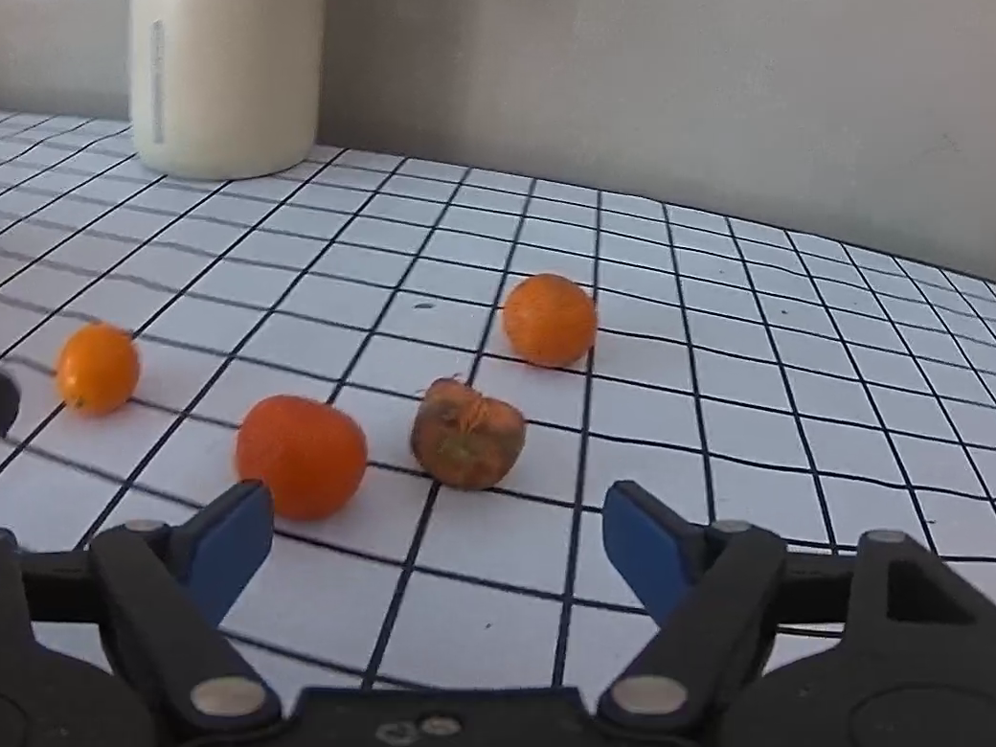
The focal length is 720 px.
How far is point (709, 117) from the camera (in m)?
0.495
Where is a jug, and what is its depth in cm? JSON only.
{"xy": [227, 12], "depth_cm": 39.8}
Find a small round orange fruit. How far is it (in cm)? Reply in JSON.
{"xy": [100, 358], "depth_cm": 23.5}
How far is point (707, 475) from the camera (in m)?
0.251
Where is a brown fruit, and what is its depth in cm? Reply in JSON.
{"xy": [466, 441], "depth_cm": 21.7}
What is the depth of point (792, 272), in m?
0.422
